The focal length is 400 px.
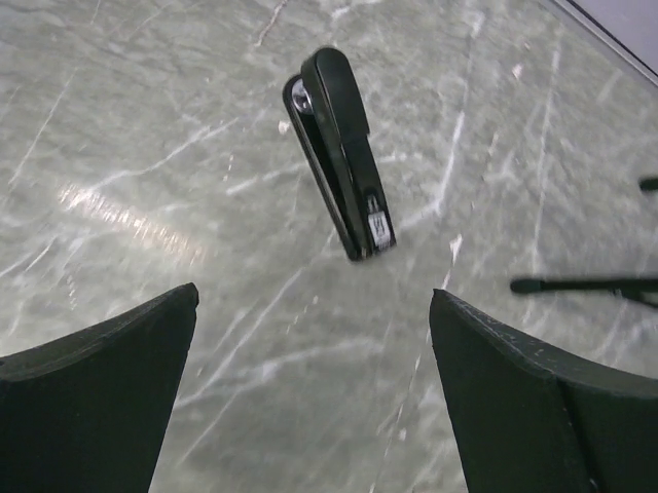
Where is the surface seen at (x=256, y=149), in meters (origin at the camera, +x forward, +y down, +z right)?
(0.302, -0.075, -0.053)

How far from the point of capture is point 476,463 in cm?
10.1

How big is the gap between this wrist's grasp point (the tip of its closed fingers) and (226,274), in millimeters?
150

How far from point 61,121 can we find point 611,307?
505 mm

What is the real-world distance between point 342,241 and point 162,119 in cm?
15.8

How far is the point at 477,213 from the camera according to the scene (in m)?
0.362

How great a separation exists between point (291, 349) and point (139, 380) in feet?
0.636

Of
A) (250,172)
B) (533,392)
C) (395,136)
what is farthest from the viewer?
(395,136)

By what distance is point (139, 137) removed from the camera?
0.276 metres

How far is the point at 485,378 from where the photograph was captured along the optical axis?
9.5 centimetres

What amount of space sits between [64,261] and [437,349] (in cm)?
23.7

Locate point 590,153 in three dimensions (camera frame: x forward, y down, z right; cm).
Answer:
(41.9, -10.1, 27.7)

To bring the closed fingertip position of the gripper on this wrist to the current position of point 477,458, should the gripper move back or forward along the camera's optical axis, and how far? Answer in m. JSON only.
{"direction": "back", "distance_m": 0.048}

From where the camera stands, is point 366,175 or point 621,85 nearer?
point 366,175

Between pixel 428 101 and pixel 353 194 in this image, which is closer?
pixel 353 194

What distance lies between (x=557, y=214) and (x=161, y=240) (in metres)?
0.362

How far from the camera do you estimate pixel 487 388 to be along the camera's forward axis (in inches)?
3.70

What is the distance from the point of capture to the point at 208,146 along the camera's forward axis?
0.290m

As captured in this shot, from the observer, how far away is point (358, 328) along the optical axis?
12.31 inches

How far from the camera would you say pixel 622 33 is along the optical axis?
0.455 meters

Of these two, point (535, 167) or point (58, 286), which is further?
point (535, 167)

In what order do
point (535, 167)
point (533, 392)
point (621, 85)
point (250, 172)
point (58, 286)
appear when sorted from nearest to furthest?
point (533, 392) → point (58, 286) → point (250, 172) → point (535, 167) → point (621, 85)

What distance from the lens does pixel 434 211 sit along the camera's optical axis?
34.7 cm

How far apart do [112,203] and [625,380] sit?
11.09 inches

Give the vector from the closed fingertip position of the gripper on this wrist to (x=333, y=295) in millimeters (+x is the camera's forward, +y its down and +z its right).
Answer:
(160, 18, 11)

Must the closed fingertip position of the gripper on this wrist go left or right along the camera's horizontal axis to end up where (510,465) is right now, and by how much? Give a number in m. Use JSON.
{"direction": "right", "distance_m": 0.044}

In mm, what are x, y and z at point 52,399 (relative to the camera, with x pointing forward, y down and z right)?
(73, 27, -50)
